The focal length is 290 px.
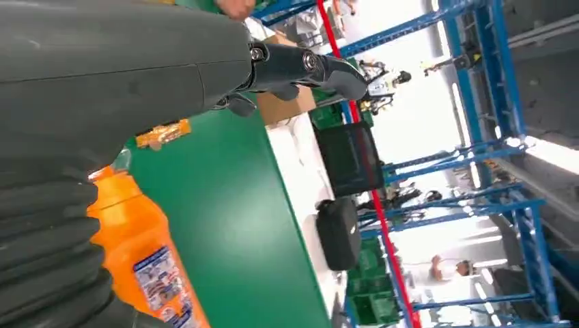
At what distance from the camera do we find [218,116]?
59.9 centimetres
